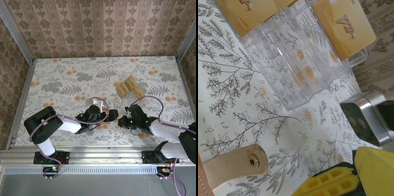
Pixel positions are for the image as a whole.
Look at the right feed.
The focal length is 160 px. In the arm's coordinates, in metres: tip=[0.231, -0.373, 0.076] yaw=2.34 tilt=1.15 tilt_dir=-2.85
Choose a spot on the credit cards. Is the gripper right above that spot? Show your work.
Credit cards: at (344, 24)
Going straight down, the gripper lands at: (256, 159)
Error right in the picture ≈ 0.096 m
Error up in the picture ≈ 0.169 m
Picture right, in the arm's axes = (cos(yaw), sin(yaw)) = (cos(2.34), sin(2.34)) = (-0.696, 0.718)
Picture up, in the arm's axes = (-sin(yaw), cos(yaw)) = (-0.718, -0.696)
Move = error right × picture right + error up × picture up = 0.096 × (-0.696, 0.718) + 0.169 × (-0.718, -0.696) = (-0.188, -0.049) m
Target = tip + move = (0.231, -0.373) + (-0.188, -0.049) = (0.043, -0.422) m
Distance to move = √((-0.188)² + (-0.049)²) = 0.194 m
Lined up (within 0.02 m)? 0.194 ≥ 0.02, so no
